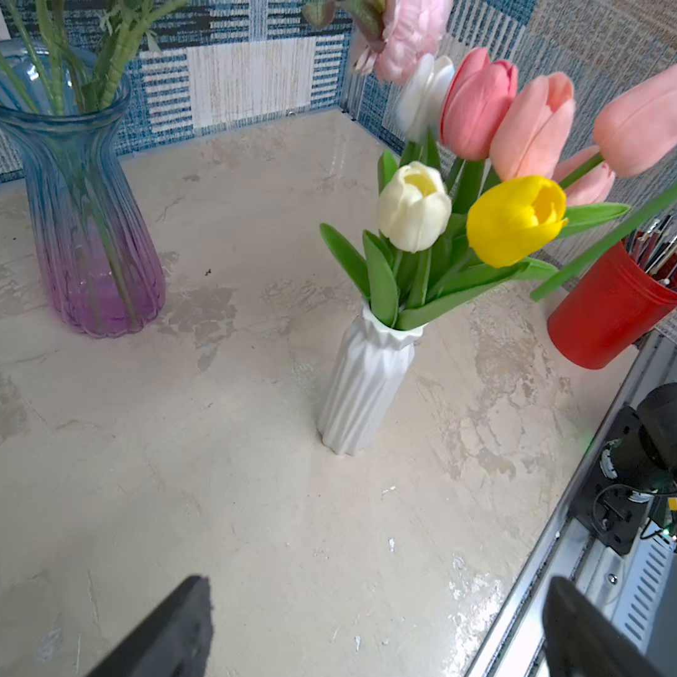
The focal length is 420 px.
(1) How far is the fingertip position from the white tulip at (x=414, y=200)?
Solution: 150 mm
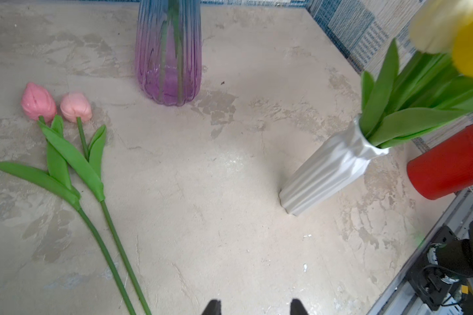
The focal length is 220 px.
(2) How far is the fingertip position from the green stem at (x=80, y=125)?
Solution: 347 mm
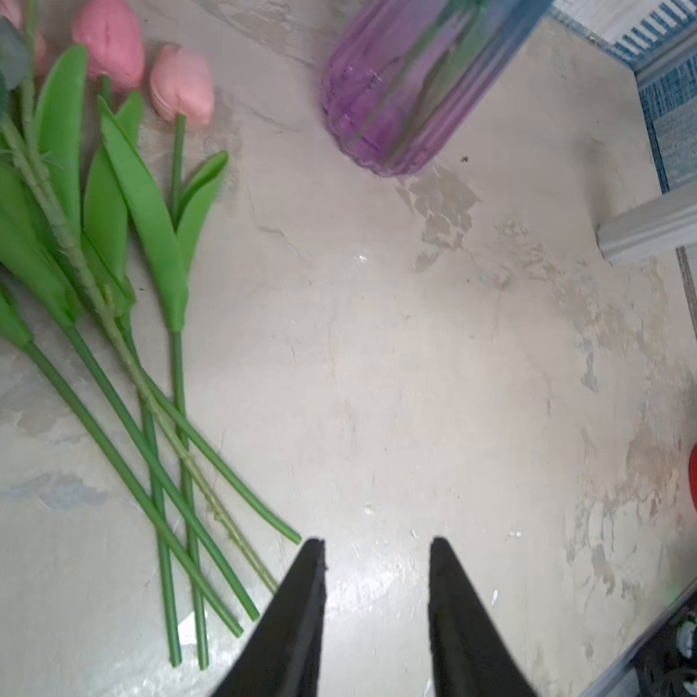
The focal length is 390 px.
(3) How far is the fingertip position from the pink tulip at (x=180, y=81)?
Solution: 254 mm
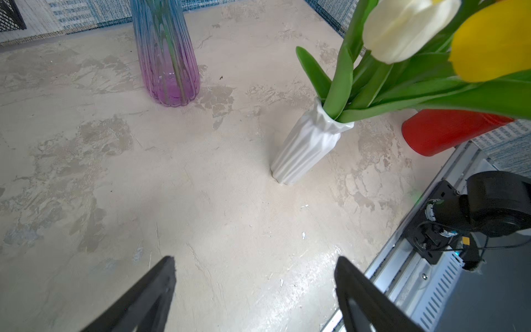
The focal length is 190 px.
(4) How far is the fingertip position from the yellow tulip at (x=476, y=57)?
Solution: 151 mm
